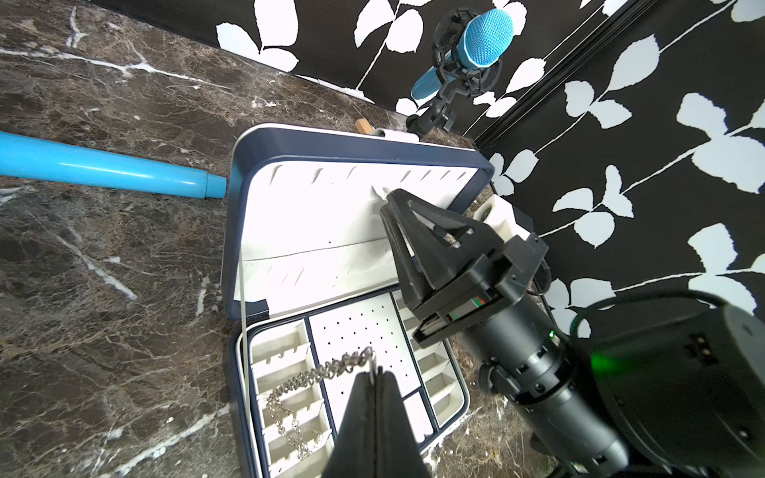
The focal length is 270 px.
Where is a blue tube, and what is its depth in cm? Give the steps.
Position in the image: (128, 176)
Edges: (108, 186), (114, 153)
Apparent span = √((114 - 108)² + (186 - 153)²) = 34 px
Actual span ≈ 3.1 cm
Depth = focal length · actual span / apparent span = 270 · 3.1 / 34 = 24.6 cm
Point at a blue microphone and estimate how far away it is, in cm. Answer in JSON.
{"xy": [487, 37], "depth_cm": 28.0}
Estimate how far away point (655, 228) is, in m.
0.548
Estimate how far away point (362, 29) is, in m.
0.502
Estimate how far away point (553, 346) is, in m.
0.156
